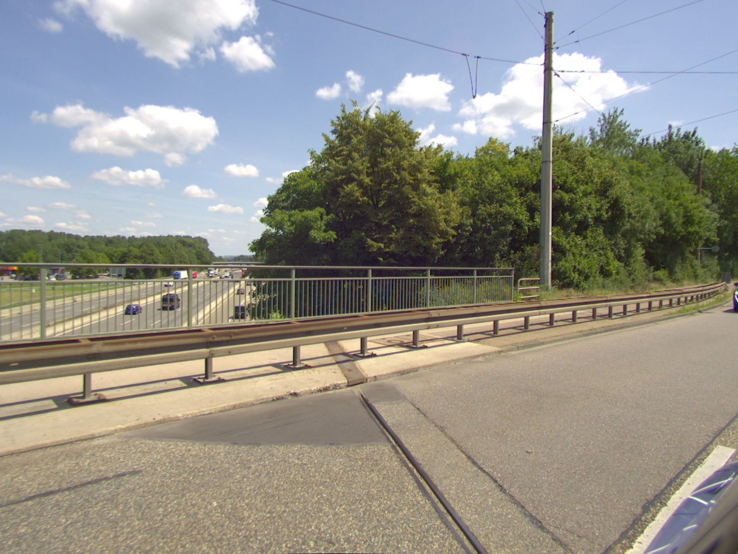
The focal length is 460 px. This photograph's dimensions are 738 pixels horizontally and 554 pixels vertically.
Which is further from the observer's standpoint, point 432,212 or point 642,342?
point 432,212

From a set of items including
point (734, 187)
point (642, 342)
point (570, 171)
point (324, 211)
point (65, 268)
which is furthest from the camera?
point (734, 187)

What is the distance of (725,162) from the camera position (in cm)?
5415

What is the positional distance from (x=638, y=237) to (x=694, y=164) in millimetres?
30894

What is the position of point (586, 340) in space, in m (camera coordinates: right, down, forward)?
(4.74, 1.32, 10.44)

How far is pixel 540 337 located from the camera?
10011mm

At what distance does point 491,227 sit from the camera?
20.7 metres

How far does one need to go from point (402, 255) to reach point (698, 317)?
10.1 m

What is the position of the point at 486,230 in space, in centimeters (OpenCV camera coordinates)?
(600, -230, 2412)

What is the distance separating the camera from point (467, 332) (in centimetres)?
1024

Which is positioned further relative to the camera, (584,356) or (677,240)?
(677,240)

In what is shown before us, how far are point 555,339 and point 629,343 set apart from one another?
143cm

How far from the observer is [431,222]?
55.9ft

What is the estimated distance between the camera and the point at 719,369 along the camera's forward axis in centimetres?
728

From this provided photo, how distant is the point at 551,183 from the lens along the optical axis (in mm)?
22835

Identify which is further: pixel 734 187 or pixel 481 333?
pixel 734 187

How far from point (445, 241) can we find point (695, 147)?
55.9 m

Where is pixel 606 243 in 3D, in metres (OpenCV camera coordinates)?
(12.39, -1.70, 25.00)

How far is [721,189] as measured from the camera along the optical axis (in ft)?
175

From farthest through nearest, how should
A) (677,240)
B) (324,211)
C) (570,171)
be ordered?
(677,240) > (570,171) > (324,211)

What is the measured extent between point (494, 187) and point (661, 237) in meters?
23.3

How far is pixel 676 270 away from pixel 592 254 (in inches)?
754

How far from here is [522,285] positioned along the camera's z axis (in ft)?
63.1
